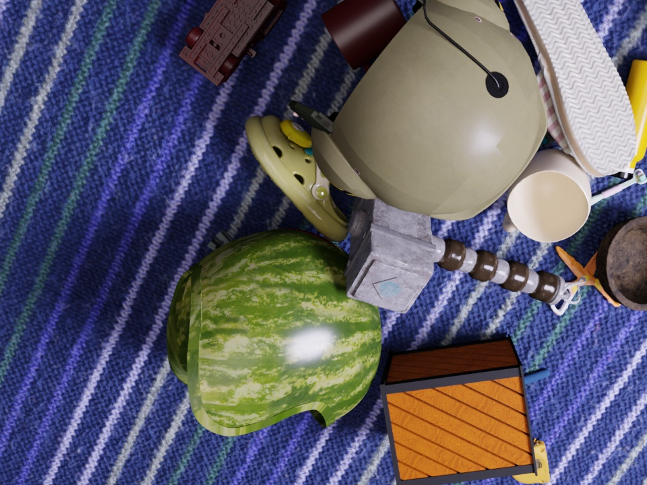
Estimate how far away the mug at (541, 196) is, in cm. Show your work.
Edge pixels: (547, 149), (547, 242)
Actual size ≈ 11.7 cm
Size in pixels = 242 - 149 = 93 px
Focal length ≈ 620 px
Distance = focal length * actual size / size in pixels = 620 * 11.7 / 93 = 78.0 cm
